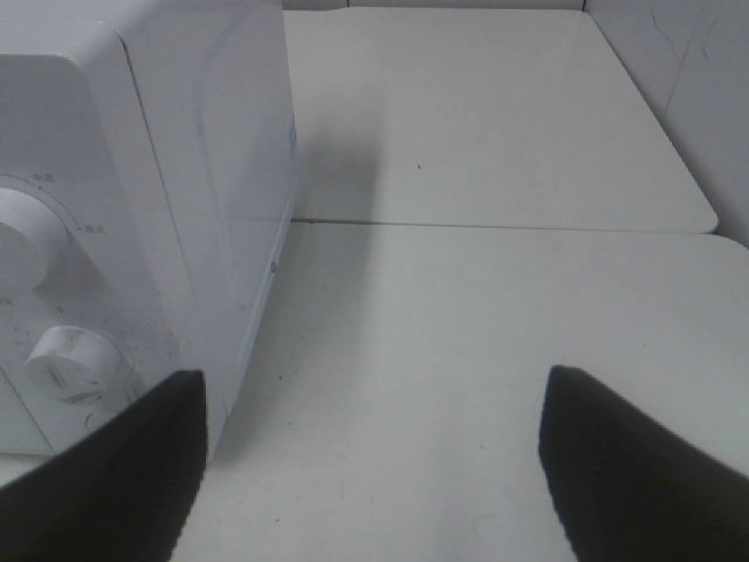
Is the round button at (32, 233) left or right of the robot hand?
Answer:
Left.
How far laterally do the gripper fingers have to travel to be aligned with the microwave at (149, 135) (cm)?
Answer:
8.9 centimeters to the left.
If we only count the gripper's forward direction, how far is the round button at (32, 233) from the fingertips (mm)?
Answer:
107 millimeters.
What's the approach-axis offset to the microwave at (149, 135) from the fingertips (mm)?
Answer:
141 millimeters.
